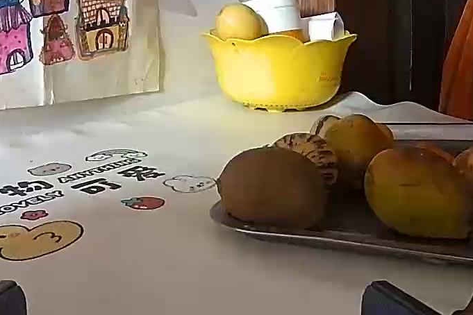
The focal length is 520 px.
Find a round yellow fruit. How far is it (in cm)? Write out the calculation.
Pixel: (235, 21)
Opposite edges: (215, 21), (264, 21)
Apparent span = 264 - 215 = 49 px
Real span ~ 6.0 cm
Depth = focal length * real span / apparent span = 520 * 6.0 / 49 = 63.7 cm
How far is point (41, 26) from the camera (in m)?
0.548
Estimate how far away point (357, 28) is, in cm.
80.3
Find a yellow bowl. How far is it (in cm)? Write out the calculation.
Pixel: (274, 71)
Opposite edges: (216, 70), (340, 72)
Apparent span = sqrt((340 - 216)**2 + (72 - 70)**2) = 124 px
Real span ~ 16.2 cm
Depth = focal length * real span / apparent span = 520 * 16.2 / 124 = 67.9 cm
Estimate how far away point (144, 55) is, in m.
0.670
